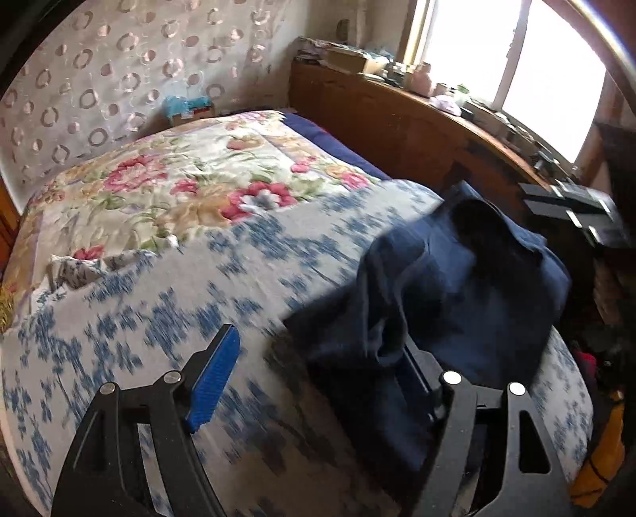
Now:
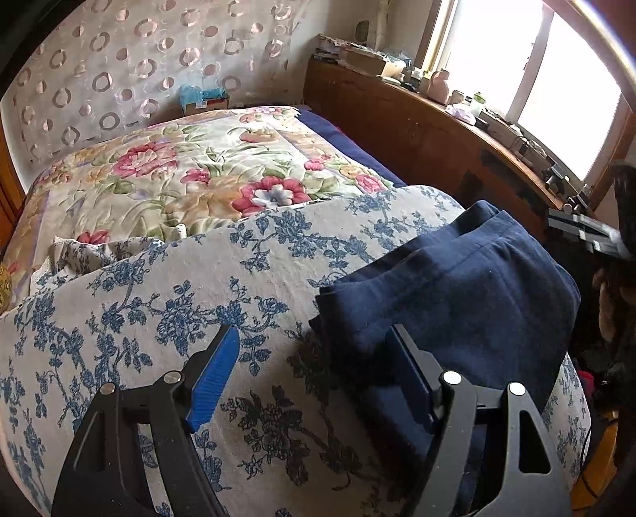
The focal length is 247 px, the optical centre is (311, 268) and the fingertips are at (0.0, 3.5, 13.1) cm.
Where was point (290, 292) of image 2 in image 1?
[264, 292]
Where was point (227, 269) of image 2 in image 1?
[204, 274]
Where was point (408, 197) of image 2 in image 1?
[383, 193]
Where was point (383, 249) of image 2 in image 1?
[355, 246]
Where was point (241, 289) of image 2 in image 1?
[219, 292]
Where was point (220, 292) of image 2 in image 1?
[199, 296]
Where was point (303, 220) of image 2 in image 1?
[275, 224]
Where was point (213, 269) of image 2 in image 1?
[192, 275]
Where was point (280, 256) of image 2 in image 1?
[253, 259]
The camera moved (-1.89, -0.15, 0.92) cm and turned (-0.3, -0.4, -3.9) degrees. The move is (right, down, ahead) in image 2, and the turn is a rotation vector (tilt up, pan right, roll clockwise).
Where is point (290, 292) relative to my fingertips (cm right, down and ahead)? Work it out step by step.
In image 1: (264, 292)
Lens distortion: small
Without the rotation = (264, 292) rotated by (0.3, 0.4, 3.9) degrees = (264, 287)
Parallax in x = 264 − 290 = -26 px
Pixels from centre = 264 − 311 = -47 px
Depth = (focal length × move right − pixels from centre × move ahead) / parallax = (247 × (-1.89) − (-47) × 0.92) / (-26) = (-466.83 − (-43.24)) / (-26) = -423.59 / (-26) = 16.3 cm
Right of the camera = (x − centre x) × depth / focal length = (290 − 311) × 16.3 / 247 = -1.4 cm
Down from the camera = (y − centre y) × depth / focal length = (292 − 268) × 16.3 / 247 = 1.6 cm
Offset = (right, down, depth) − fingertips = (-1.4, 1.6, 16.3) − (0.0, 3.5, 13.1) = (-1.4, -1.9, 3.2) cm
Between the fingers? no
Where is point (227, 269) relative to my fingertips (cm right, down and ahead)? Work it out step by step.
In image 1: (204, 274)
Lens distortion: too large to triangulate
Depth ≈ 15.7 cm
Right of the camera ≈ -5.6 cm
Down from the camera ≈ 0.0 cm
Offset = (right, down, depth) − fingertips = (-5.6, 0.0, 15.7) − (0.0, 3.5, 13.1) = (-5.6, -3.5, 2.6) cm
Between the fingers? no
